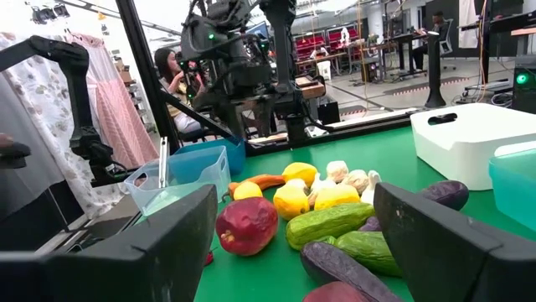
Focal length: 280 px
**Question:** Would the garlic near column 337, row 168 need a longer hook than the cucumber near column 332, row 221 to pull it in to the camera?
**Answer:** yes

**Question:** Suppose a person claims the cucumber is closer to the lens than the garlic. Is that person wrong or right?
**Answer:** right

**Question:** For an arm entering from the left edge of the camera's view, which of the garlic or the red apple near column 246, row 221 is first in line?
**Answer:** the red apple

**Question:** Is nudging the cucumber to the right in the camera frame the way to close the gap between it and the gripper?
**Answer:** no

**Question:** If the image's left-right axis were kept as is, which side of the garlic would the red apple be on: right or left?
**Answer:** left

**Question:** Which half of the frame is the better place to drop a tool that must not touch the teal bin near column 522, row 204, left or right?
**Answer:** left

